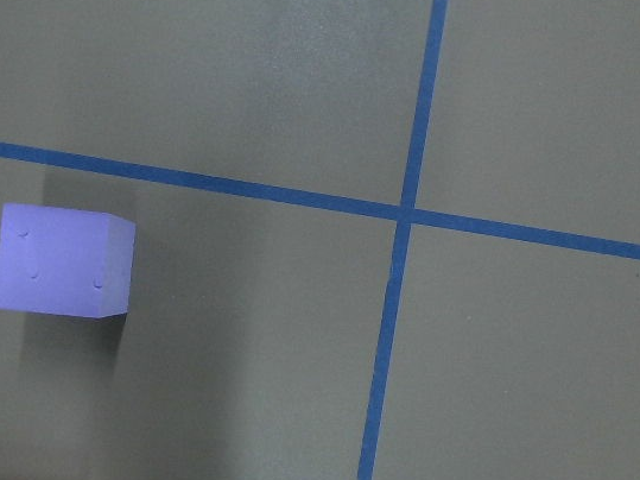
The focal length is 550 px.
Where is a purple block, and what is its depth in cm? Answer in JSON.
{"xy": [64, 260], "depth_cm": 31.0}
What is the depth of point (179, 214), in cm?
37.2
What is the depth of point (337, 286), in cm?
37.2
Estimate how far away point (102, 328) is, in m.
0.369
